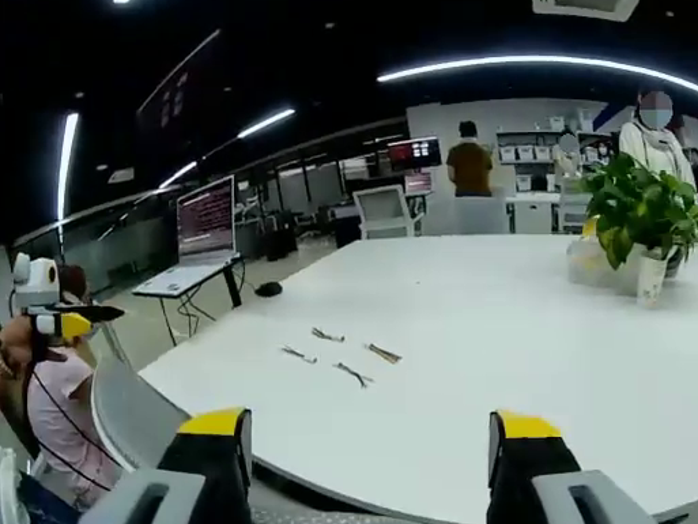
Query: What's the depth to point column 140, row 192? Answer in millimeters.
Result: approximately 4979 mm
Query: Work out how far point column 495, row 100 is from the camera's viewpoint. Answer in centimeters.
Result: approximately 441.1 cm
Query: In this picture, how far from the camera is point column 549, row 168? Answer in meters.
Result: approximately 4.148 m
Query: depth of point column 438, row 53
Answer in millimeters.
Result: approximately 3124 mm
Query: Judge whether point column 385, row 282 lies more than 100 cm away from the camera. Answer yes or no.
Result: no
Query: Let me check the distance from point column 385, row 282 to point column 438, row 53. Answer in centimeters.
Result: approximately 396.8 cm
